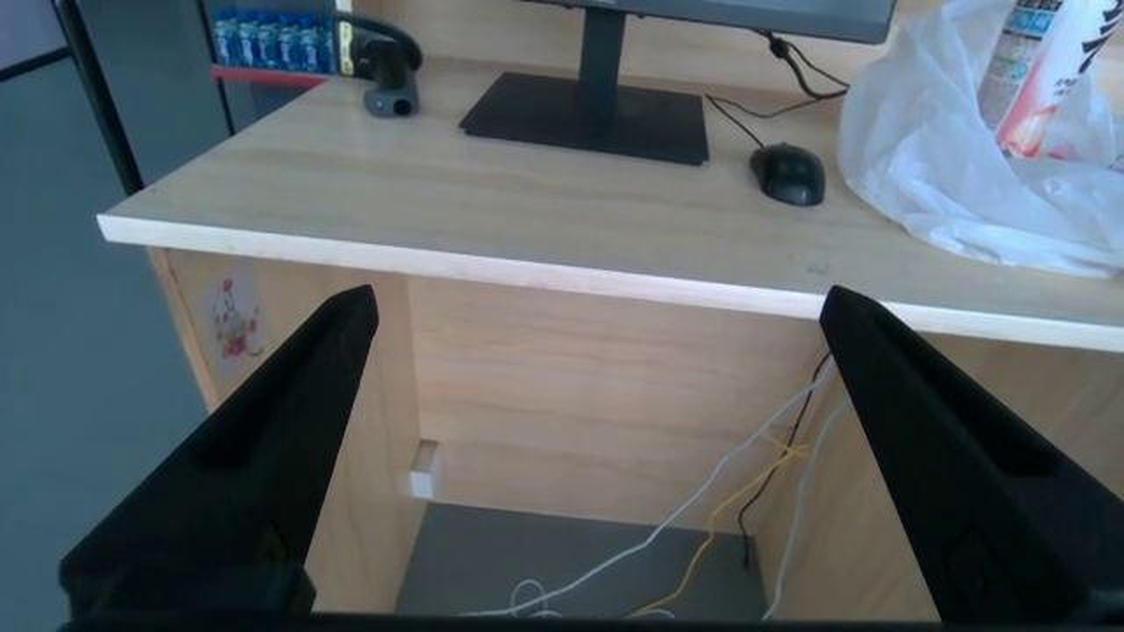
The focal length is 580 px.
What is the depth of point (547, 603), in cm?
112.5
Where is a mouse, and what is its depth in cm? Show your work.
Position in the image: (785, 167)
Edge pixels: (756, 175), (824, 175)
Apparent span = 824 - 756 = 68 px
Physical span: about 5.3 cm
Distance from the camera = focal length * physical span / apparent span = 580 * 5.3 / 68 = 45.2 cm
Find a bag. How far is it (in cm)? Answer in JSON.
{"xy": [1012, 211], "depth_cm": 40.3}
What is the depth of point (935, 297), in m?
0.354
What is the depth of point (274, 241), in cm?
34.8
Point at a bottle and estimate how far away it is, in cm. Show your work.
Position in the image: (1056, 34)
Edge pixels: (999, 38), (1074, 84)
Apparent span = sqrt((1074 - 999)^2 + (84 - 38)^2) = 88 px
Physical span: about 6.3 cm
Distance from the camera = focal length * physical span / apparent span = 580 * 6.3 / 88 = 41.5 cm
